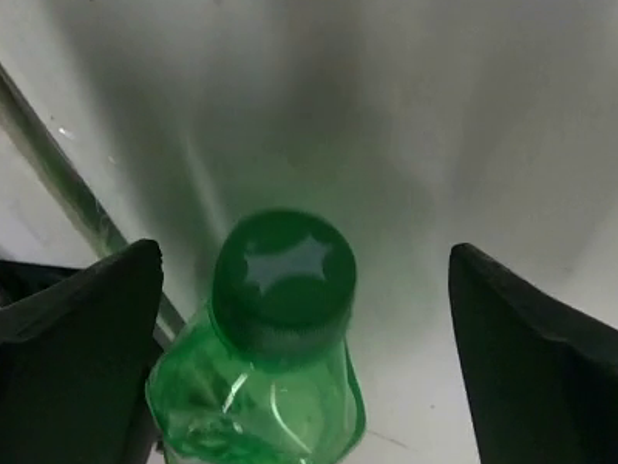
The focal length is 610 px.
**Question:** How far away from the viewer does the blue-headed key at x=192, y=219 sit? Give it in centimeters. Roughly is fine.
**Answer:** blue-headed key not found

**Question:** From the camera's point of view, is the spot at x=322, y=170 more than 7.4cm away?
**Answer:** yes

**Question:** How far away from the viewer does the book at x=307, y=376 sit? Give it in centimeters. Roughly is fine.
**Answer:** not in the image

